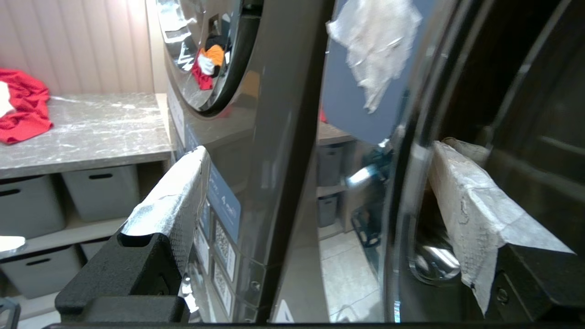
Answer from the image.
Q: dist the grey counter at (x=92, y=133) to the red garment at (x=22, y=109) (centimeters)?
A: 25.4 cm
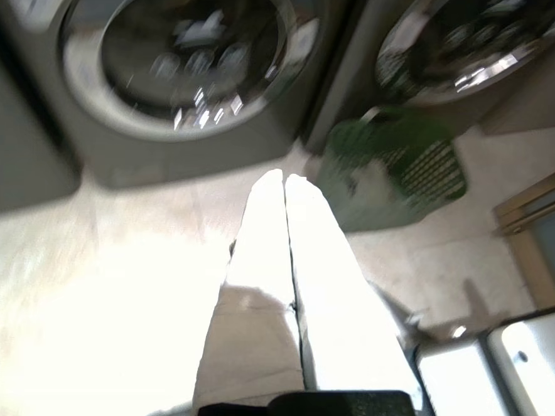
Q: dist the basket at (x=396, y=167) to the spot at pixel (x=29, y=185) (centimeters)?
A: 120.3 cm
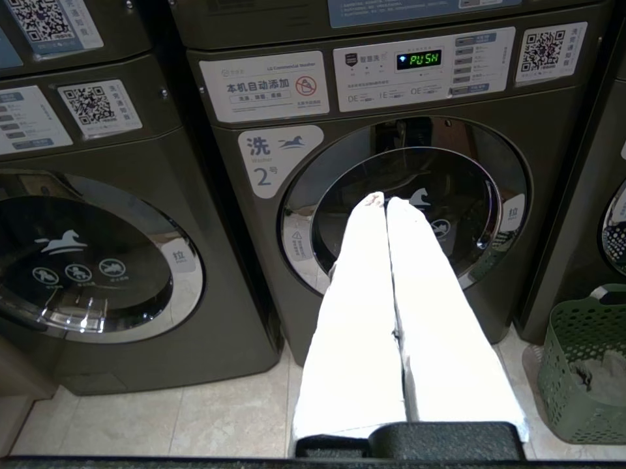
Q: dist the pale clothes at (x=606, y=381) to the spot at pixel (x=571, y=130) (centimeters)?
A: 72.0 cm
